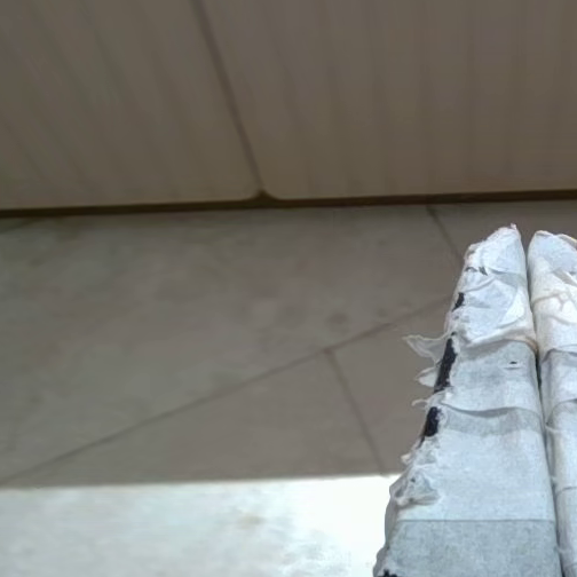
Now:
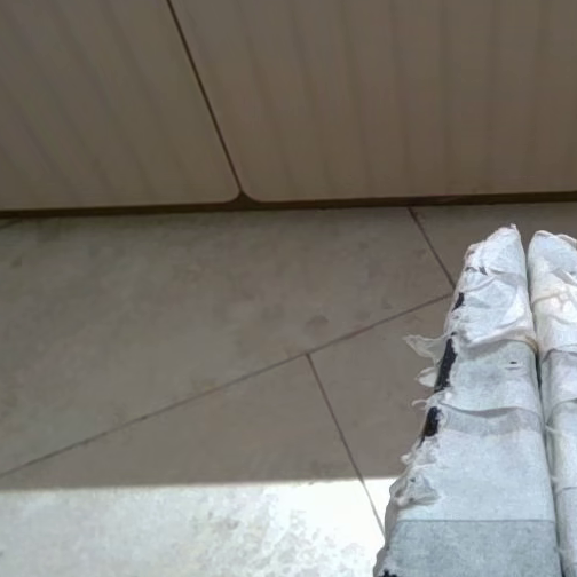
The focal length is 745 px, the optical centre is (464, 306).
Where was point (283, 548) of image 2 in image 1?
[308, 544]
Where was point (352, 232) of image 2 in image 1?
[370, 230]
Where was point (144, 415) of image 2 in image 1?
[167, 412]
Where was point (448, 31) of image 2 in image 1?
[472, 28]
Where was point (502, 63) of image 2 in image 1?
[525, 60]
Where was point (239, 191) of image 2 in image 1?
[259, 189]
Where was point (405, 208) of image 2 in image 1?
[423, 206]
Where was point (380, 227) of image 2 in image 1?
[399, 224]
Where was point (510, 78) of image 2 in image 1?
[532, 75]
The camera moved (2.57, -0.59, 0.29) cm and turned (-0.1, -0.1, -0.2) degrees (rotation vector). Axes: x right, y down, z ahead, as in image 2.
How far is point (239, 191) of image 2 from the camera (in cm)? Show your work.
Match in image 1: (259, 189)
Lens distortion: small
Corrected for the turn = (259, 189) rotated by (0.1, 0.1, 0.2) degrees = (261, 187)
Shift in x = 261 − 239 = 22 px
Pixels from centre = 261 − 464 = -203 px
Depth = (focal length × move right − pixels from centre × move ahead) ÷ shift = (745 × 2.57 − (-203) × 0.29) ÷ 22 = (1914.65 − (-58.87)) ÷ 22 = 1973.52 ÷ 22 = 89.7 cm
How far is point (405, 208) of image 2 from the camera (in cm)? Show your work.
Match in image 1: (423, 206)
Lens distortion: small
Corrected for the turn = (423, 206) rotated by (0.1, 0.1, 0.2) degrees = (425, 205)
Shift in x = 425 − 405 = 20 px
Pixels from centre = 425 − 464 = -39 px
Depth = (focal length × move right − pixels from centre × move ahead) ÷ shift = (745 × 2.57 − (-39) × 0.29) ÷ 20 = (1914.65 − (-11.31)) ÷ 20 = 1925.96 ÷ 20 = 96.3 cm
